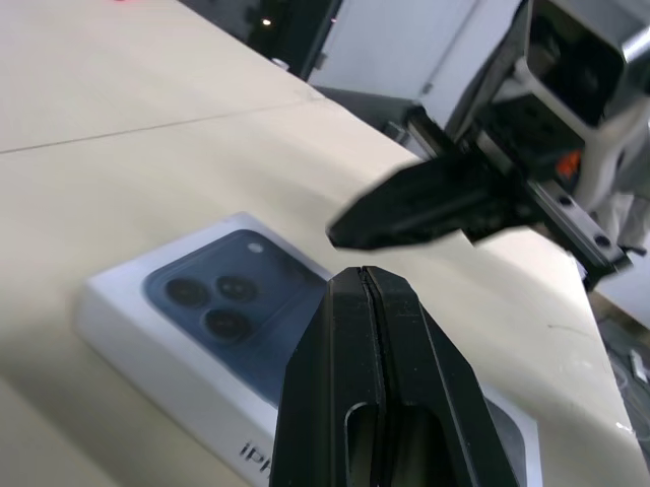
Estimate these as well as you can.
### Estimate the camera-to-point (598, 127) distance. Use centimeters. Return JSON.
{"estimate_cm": 13.2}

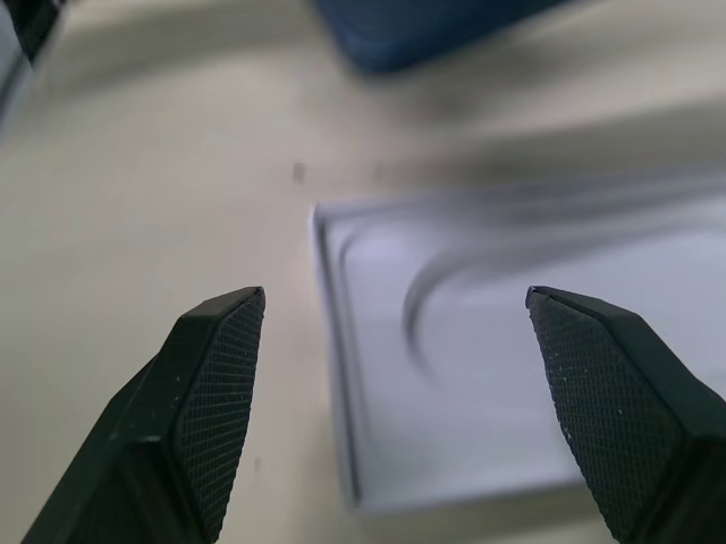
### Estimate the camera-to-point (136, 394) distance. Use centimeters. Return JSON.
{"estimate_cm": 6.2}

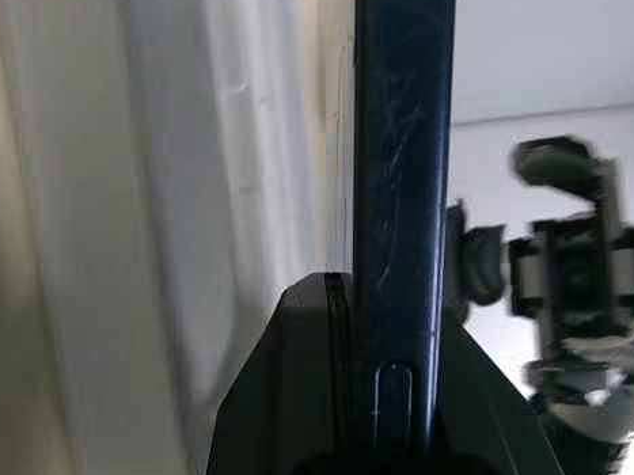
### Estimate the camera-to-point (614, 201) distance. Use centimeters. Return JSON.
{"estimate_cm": 23.2}

